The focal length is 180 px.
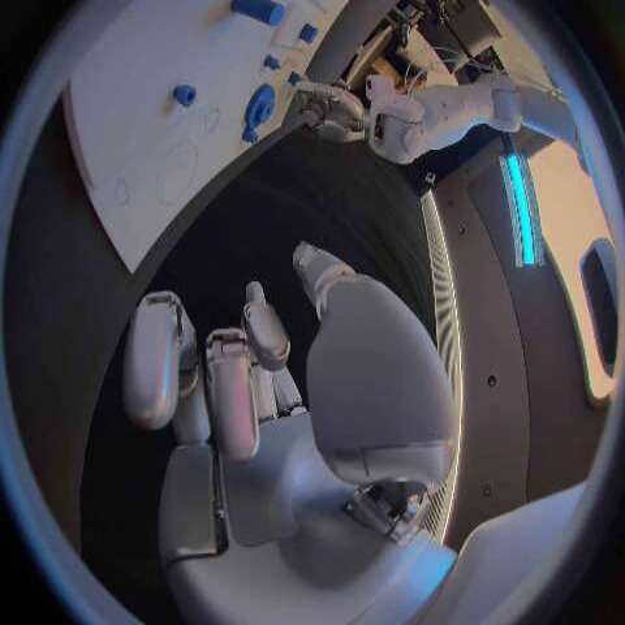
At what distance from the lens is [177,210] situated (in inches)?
7.08

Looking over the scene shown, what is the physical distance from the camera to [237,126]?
0.608 feet

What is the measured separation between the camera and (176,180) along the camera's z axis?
14.4 cm

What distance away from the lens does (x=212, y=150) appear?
0.17m

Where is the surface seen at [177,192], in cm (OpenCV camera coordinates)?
(-15.6, -11.6, 15.9)

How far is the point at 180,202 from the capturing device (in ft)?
0.58

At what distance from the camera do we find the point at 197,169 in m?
0.17

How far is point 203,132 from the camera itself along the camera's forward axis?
5.25 inches

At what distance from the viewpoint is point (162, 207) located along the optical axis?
146 millimetres

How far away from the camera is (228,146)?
0.658 ft
